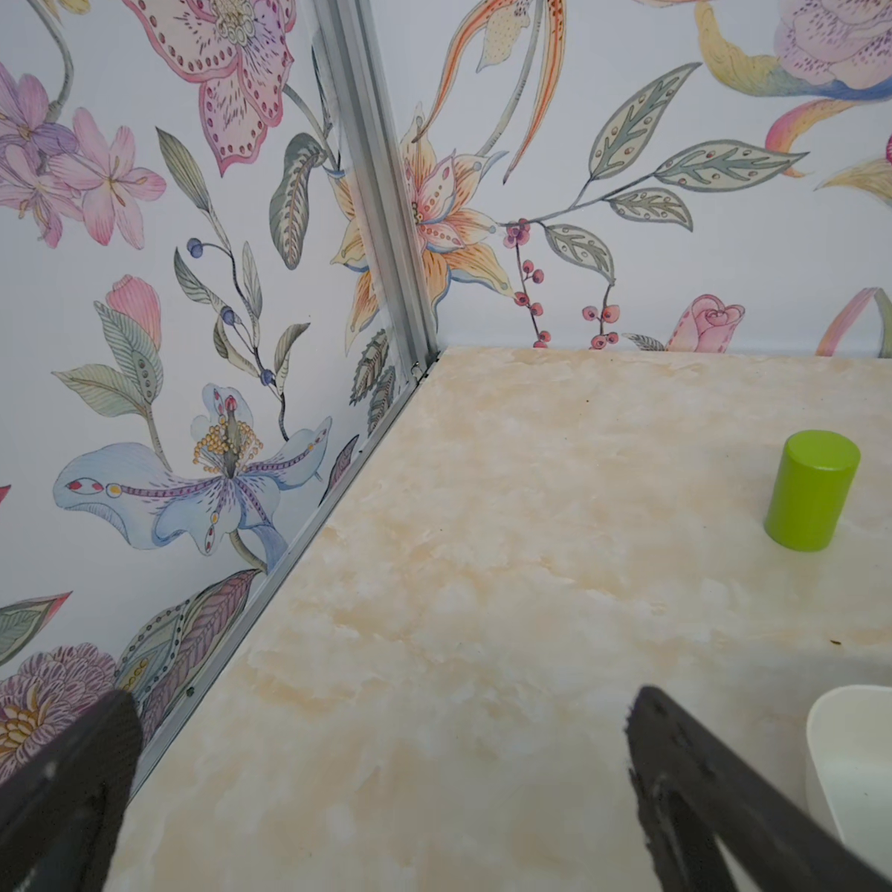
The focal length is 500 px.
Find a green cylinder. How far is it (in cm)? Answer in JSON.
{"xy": [817, 462], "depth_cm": 24.3}
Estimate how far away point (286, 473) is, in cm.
43.2
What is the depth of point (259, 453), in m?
0.404
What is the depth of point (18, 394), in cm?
25.5
